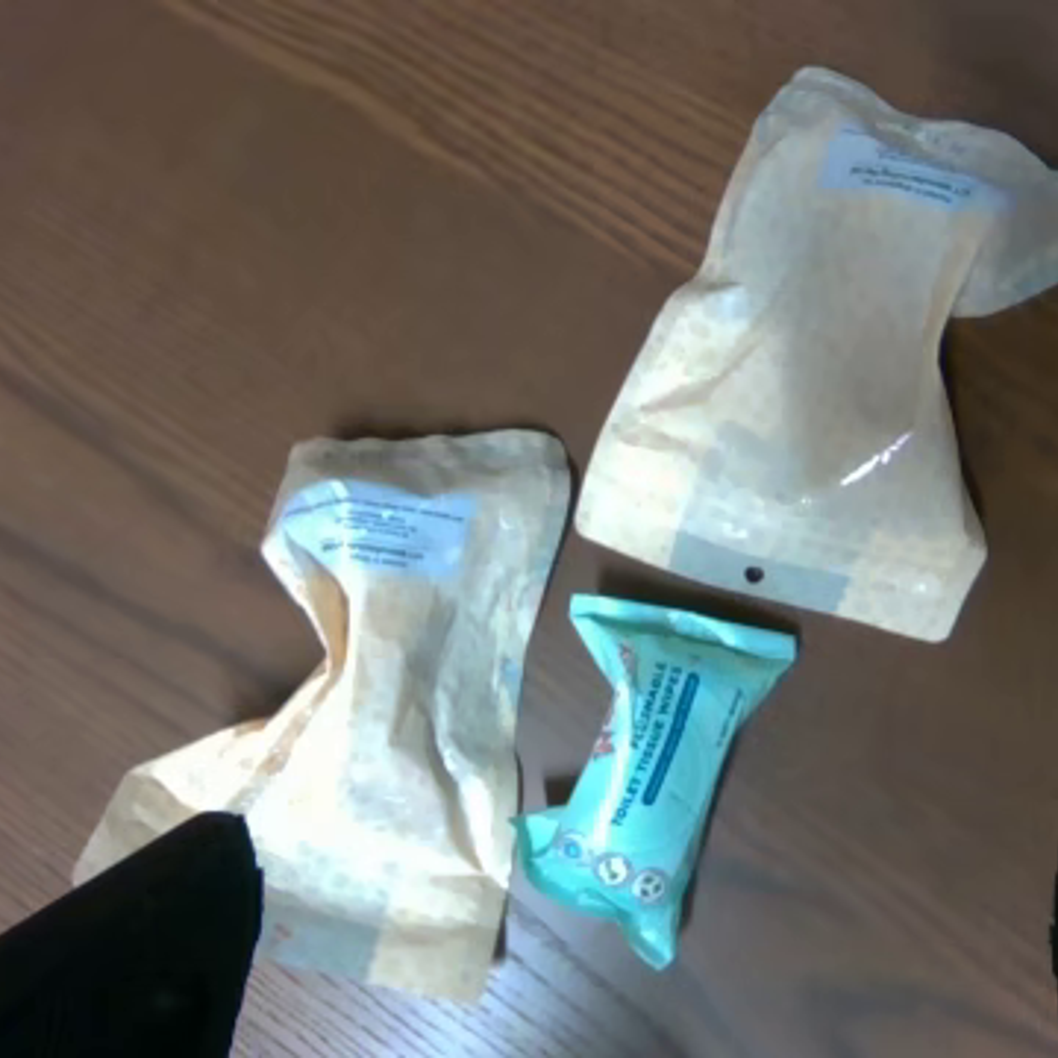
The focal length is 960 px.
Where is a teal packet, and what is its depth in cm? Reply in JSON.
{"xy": [695, 665], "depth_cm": 35.0}
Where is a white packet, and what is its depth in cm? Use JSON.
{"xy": [774, 486], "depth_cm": 35.9}
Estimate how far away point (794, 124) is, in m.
0.382
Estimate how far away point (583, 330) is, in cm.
41.0
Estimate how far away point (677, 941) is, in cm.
37.6
